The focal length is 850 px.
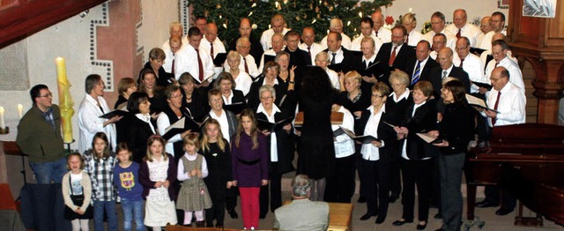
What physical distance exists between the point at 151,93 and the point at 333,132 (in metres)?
1.96

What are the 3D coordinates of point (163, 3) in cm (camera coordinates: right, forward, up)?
(-167, 1191, 157)

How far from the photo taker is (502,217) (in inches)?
351

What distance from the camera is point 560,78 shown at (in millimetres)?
9234

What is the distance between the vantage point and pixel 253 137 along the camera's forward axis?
8125 millimetres

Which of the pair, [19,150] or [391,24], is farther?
[391,24]

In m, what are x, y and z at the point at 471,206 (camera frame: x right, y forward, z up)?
(1.87, 8.36, -0.90)

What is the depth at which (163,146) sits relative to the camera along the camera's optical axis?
7.77m

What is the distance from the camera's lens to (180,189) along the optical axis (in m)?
8.03

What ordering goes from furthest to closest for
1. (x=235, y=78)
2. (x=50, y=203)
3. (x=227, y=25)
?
(x=227, y=25) > (x=235, y=78) > (x=50, y=203)

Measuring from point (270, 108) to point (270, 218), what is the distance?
122 centimetres

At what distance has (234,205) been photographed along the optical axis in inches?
355

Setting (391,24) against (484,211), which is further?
(391,24)

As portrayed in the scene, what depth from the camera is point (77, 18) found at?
9.82m

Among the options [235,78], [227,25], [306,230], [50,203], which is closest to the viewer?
[306,230]

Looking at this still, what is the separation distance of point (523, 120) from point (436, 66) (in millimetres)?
1289

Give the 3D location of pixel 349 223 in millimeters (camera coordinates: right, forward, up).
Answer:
(600, 7527, -961)

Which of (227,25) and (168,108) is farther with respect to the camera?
(227,25)

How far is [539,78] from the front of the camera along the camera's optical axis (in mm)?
9336

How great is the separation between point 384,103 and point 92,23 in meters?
3.66

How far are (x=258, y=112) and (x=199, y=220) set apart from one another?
129 cm

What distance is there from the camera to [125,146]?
304 inches

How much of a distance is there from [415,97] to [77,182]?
3315 millimetres
